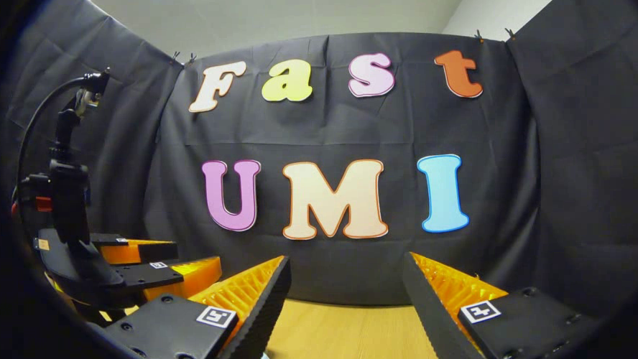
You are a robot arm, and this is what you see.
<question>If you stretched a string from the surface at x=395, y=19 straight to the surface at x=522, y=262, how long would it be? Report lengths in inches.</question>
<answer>111.7</answer>
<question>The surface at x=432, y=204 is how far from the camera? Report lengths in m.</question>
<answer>0.717</answer>
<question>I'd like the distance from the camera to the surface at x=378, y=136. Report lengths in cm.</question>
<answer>81.2</answer>
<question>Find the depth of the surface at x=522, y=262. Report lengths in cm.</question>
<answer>58.6</answer>
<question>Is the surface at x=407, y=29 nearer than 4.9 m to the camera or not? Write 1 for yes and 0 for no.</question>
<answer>1</answer>
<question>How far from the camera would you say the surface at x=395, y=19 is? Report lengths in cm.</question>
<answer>191.7</answer>
